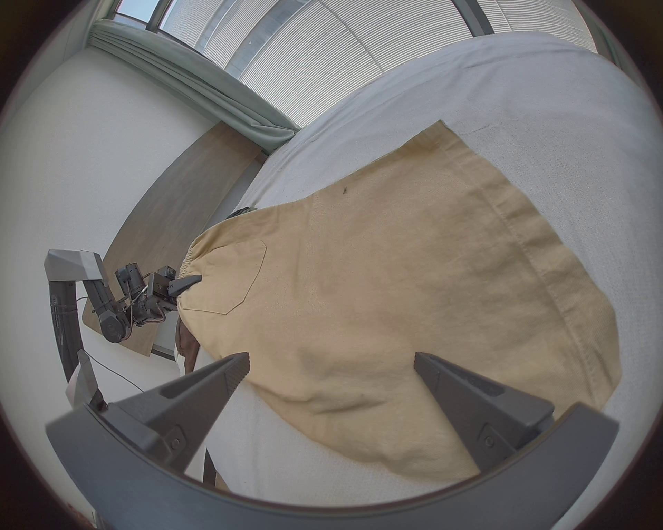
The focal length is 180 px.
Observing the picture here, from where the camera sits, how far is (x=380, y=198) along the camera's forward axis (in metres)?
0.17

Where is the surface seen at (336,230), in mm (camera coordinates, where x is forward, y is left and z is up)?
(186, -7, 38)

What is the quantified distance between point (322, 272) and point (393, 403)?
12.3 centimetres

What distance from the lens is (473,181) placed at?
0.11 metres

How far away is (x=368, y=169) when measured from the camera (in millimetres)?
196

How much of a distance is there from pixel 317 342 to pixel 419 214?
13.2 centimetres

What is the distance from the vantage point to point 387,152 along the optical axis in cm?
21.0

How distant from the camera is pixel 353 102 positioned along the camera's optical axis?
1.764 feet

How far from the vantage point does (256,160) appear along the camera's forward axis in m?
1.15

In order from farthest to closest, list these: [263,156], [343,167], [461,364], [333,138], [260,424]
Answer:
1. [263,156]
2. [333,138]
3. [343,167]
4. [260,424]
5. [461,364]

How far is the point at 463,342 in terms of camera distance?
0.08m

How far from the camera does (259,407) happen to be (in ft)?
0.50

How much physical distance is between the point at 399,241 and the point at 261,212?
0.726 feet

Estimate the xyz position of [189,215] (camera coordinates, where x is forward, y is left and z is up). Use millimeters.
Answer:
(806, 770, 280)

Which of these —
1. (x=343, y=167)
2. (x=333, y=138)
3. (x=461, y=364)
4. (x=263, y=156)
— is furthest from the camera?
(x=263, y=156)

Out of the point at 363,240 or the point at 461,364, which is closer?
the point at 461,364

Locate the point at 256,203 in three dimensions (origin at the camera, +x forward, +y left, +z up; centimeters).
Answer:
(59.1, 26.2, 22.2)

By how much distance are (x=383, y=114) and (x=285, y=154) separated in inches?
22.67

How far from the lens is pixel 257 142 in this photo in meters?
1.05

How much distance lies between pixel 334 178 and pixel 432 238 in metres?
0.20

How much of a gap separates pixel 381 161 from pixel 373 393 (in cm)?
22.1

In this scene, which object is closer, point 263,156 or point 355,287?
point 355,287
